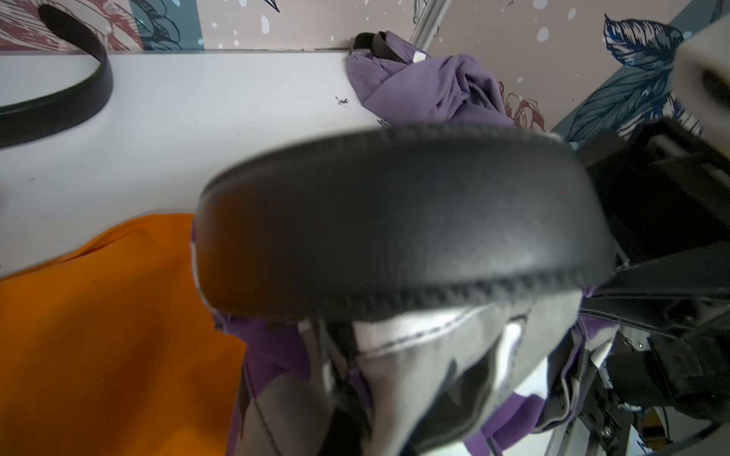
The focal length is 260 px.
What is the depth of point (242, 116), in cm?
38.5
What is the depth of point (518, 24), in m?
0.566
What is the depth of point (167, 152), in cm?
31.3
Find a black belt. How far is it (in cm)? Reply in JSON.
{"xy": [64, 110], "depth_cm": 26.7}
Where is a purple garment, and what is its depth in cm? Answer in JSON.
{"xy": [442, 89], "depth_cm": 48.7}
